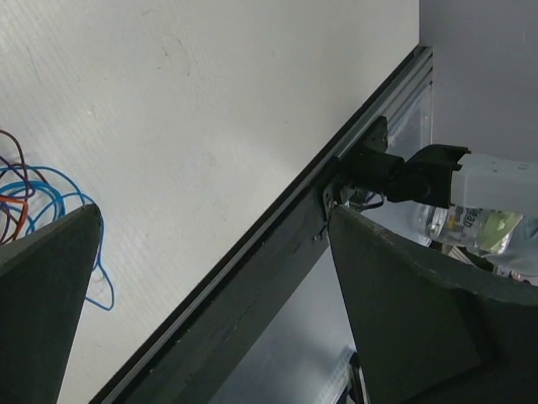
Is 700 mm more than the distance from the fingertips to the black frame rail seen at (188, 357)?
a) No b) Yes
b
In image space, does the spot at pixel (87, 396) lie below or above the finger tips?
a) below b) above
a
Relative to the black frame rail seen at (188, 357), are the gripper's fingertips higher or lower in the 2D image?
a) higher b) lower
a
